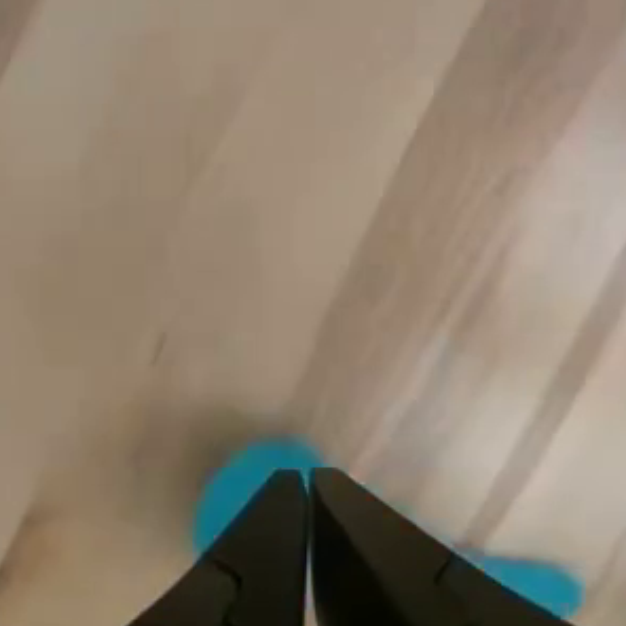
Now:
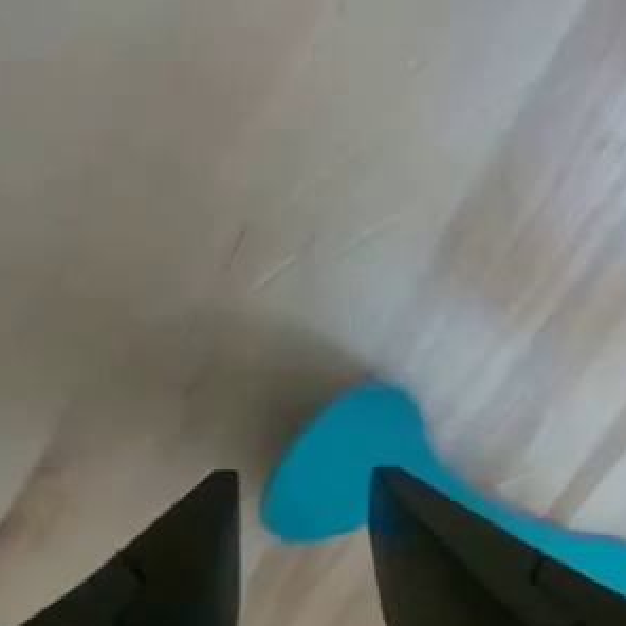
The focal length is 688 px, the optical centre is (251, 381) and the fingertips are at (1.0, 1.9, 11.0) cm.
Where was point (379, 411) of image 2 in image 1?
[293, 461]
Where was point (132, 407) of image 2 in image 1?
[89, 477]
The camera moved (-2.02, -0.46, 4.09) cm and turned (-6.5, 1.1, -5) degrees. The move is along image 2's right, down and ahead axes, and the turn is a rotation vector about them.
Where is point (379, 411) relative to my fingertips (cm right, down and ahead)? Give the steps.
Match in image 1: (293, 461)
Lens distortion: small
Corrected for the turn = (293, 461) rotated by (6.5, -1.1, 5) degrees = (276, 385)
Shift in x = 276 - 379 = -103 px
Pixels from centre = 276 - 251 = 25 px
Depth = (focal length * move right - pixels from centre * move ahead) / shift = (688 * (-2.02) - 25 * 4.09) / (-103) = (-1389.76 - 102.25) / (-103) = -1492.01 / (-103) = 14.5 cm
Right of the camera = (x - centre x) * depth / focal length = (379 - 251) * 14.5 / 688 = 2.7 cm
Down from the camera = (y - centre y) * depth / focal length = (411 - 381) * 14.5 / 688 = 0.6 cm
From the fingertips = (right, down, depth) - fingertips = (2.7, 0.6, 14.5) - (1.0, 1.9, 11.0) = (1.7, -1.3, 3.5) cm
Between the fingers? no
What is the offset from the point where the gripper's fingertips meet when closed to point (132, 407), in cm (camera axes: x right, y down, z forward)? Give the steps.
Match in image 1: (89, 477)
Lens distortion: small
Corrected for the turn = (89, 477) rotated by (6.5, -1.1, 5) degrees = (72, 384)
Shift in x = 72 - 132 = -60 px
Pixels from centre = 72 - 251 = -179 px
Depth = (focal length * move right - pixels from centre * move ahead) / shift = (688 * (-2.02) - (-179) * 4.09) / (-60) = (-1389.76 - (-732.11)) / (-60) = -657.65 / (-60) = 11.0 cm
Right of the camera = (x - centre x) * depth / focal length = (132 - 251) * 11.0 / 688 = -1.9 cm
Down from the camera = (y - centre y) * depth / focal length = (407 - 381) * 11.0 / 688 = 0.4 cm
From the fingertips = (right, down, depth) - fingertips = (-1.9, 0.4, 11.0) - (1.0, 1.9, 11.0) = (-2.9, -1.5, 0.0) cm
Between the fingers? maybe
